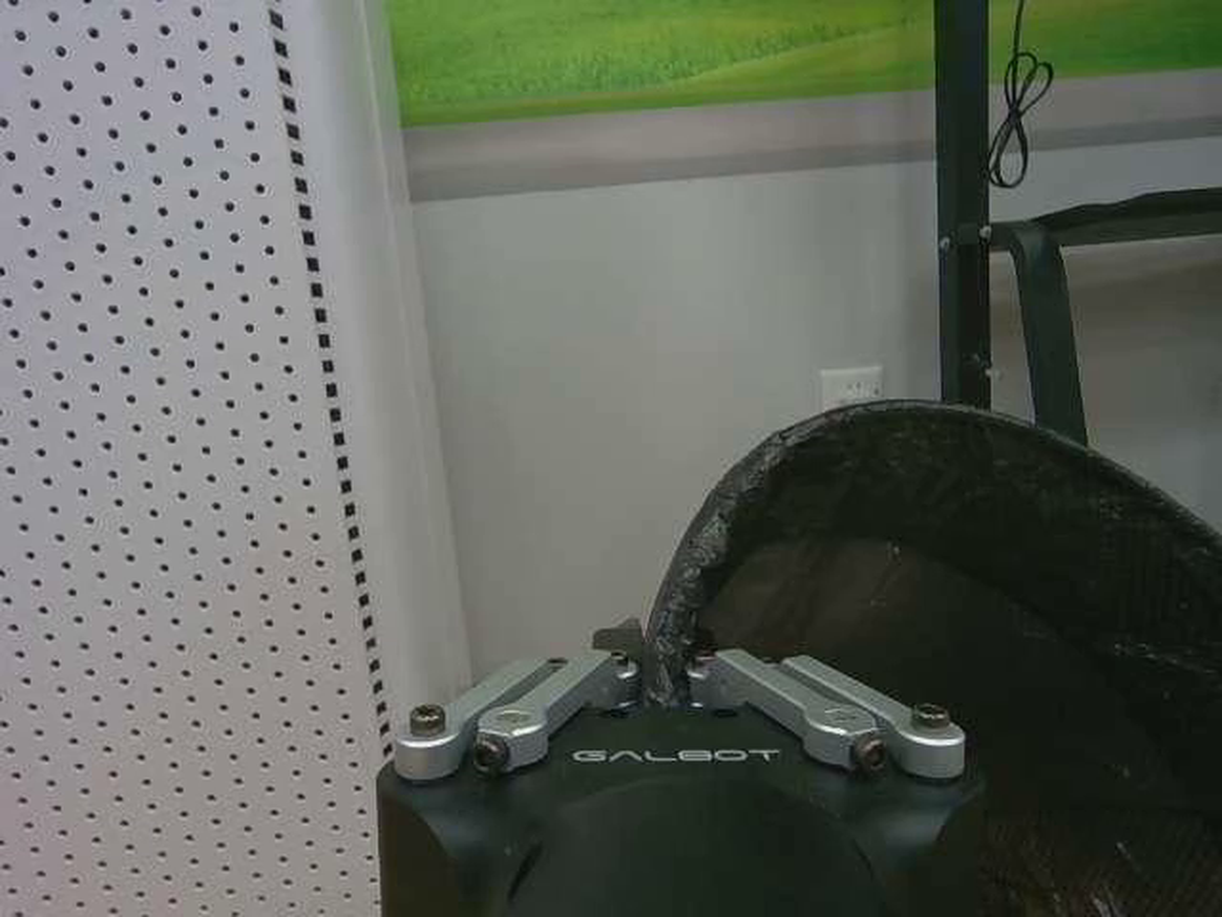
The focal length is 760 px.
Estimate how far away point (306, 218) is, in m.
0.397
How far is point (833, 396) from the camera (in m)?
0.964
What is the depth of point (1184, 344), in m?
1.032
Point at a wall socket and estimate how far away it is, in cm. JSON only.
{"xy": [846, 386], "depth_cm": 97.2}
